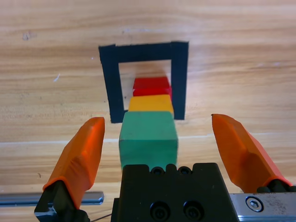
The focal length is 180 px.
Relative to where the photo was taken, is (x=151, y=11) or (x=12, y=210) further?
(x=12, y=210)

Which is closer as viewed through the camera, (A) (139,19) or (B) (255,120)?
(A) (139,19)

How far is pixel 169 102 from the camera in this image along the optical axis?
17.2cm

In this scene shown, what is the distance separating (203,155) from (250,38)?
0.173 meters

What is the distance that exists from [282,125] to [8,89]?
37.5 centimetres

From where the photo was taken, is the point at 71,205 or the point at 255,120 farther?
the point at 255,120

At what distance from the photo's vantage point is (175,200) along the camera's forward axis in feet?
0.214

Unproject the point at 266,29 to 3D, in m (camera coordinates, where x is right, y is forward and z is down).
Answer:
(0.129, 0.196, -0.091)

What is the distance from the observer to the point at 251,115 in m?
0.247

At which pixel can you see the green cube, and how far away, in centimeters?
(148, 136), 12.4 centimeters

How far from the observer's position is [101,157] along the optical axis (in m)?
0.285

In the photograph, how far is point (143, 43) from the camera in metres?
0.205

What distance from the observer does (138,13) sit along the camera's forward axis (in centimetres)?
19.1

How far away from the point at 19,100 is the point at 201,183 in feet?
0.850

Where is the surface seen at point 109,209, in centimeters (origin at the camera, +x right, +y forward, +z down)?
(-7.3, 34.5, 18.5)

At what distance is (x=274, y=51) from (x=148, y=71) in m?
0.147

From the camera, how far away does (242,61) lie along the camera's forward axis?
21.3 cm

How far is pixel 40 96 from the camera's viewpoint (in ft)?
0.774

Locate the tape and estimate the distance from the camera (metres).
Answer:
[180, 78], 0.224 metres
